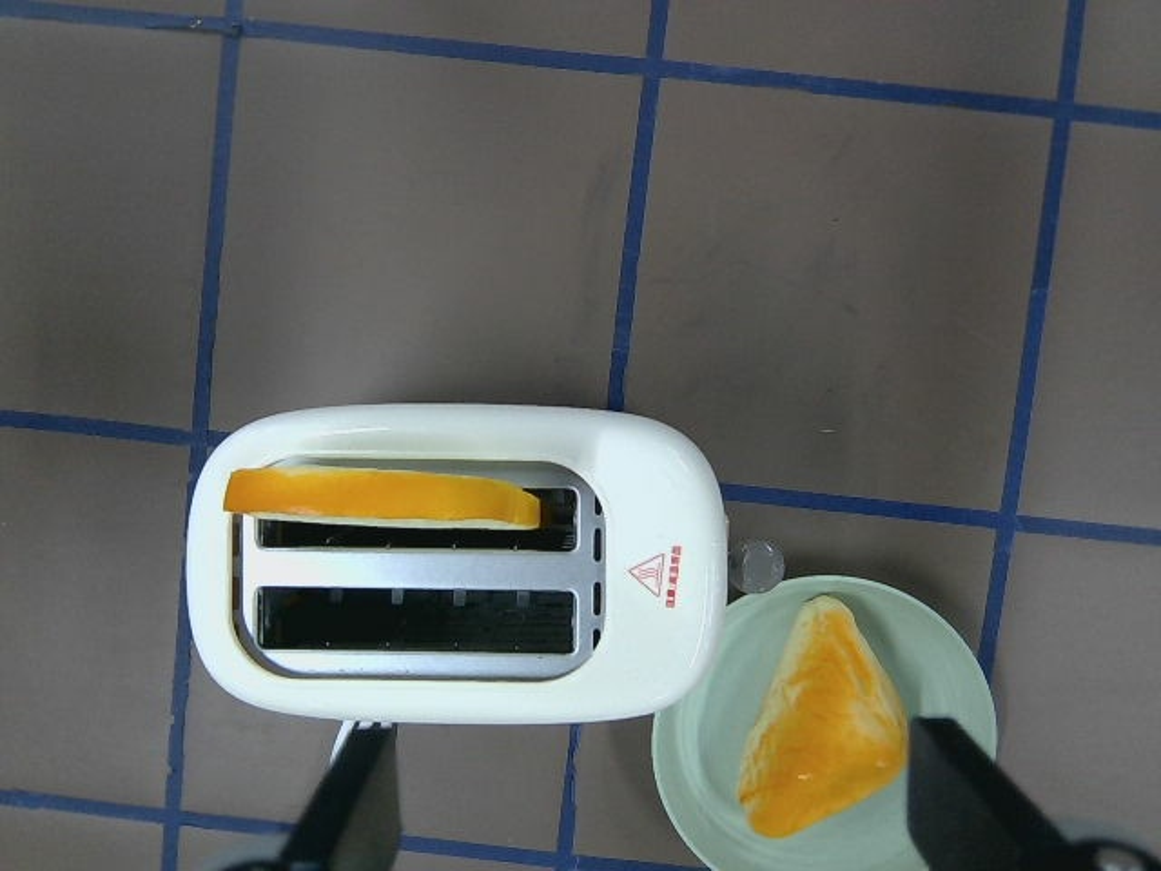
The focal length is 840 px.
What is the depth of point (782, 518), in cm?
50.1
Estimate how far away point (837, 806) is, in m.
0.479
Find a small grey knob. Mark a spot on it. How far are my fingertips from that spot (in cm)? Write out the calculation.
Where the fingertips would meet: pixel (646, 739), depth ≈ 16.0 cm
Small grey knob: pixel (755, 561), depth ≈ 36.1 cm
Ahead = object depth − fingertip depth = 36.1 − 16.0 = 20.1 cm
Right of the fingertips ≈ 6.1 cm
Down from the fingertips ≈ -0.4 cm
Straight-line distance = √(ahead² + right² + down²) = √(20.1² + 6.1² + (-0.4)²) = 21.0 cm
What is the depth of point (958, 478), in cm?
49.8
